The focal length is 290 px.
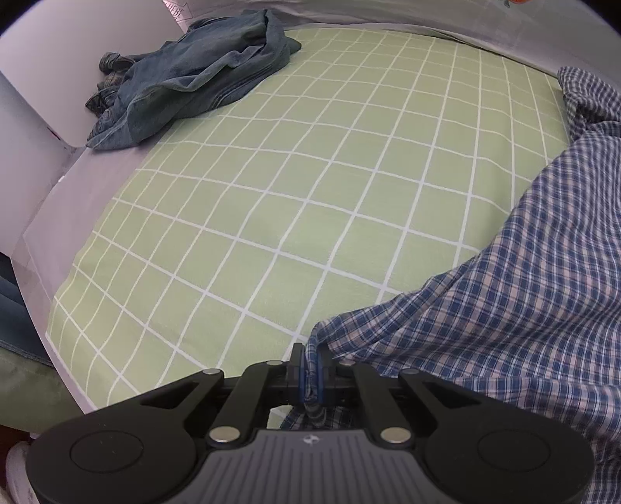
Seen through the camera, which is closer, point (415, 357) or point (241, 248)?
point (415, 357)

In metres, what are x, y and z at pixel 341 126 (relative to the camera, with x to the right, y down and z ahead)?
(0.025, -0.144, 0.254)

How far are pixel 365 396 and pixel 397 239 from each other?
0.454 ft

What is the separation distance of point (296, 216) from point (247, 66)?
0.259m

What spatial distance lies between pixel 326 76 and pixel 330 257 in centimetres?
25.9

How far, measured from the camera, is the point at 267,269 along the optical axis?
0.203m

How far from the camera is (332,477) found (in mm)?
46

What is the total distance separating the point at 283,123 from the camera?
0.889 feet

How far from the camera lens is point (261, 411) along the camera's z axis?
7.5 cm

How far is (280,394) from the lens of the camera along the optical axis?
9.4 centimetres

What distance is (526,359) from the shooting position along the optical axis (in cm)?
13.5

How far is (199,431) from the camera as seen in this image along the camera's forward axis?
66 mm

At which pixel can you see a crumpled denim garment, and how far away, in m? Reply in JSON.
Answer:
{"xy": [193, 82], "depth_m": 0.275}

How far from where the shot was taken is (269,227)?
21.8 centimetres

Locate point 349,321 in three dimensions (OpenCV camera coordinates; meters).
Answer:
(0.018, 0.025, 0.152)

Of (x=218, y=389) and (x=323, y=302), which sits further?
(x=323, y=302)

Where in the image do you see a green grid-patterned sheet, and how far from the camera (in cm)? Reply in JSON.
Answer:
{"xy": [290, 193], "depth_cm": 22.8}

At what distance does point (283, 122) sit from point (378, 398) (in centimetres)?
28.1
